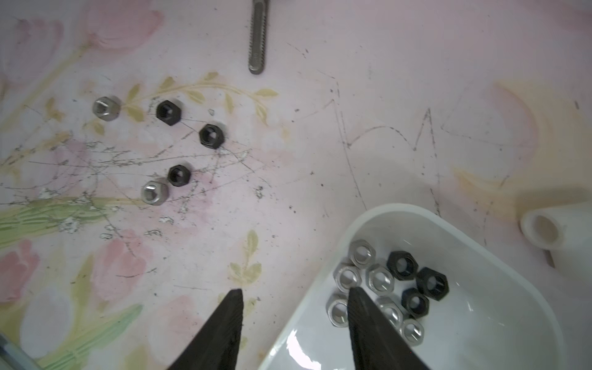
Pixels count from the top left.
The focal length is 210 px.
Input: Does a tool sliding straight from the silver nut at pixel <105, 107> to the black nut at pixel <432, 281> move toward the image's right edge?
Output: Yes.
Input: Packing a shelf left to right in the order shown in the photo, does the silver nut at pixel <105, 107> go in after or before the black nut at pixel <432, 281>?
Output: Before.
